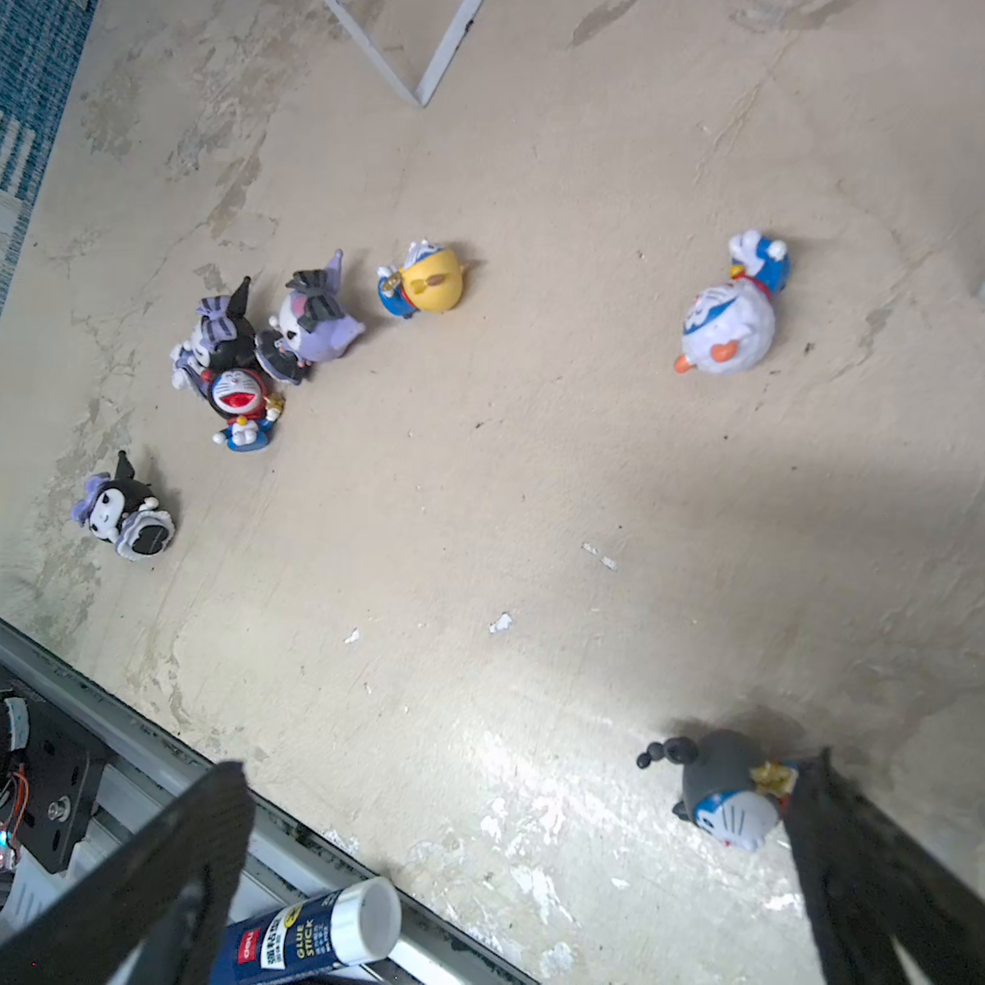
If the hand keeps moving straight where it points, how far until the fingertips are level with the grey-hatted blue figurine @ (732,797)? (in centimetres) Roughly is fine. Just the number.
4
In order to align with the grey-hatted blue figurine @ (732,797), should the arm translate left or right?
right
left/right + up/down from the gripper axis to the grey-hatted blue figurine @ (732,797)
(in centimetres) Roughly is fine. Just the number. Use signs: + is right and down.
(6, 6)
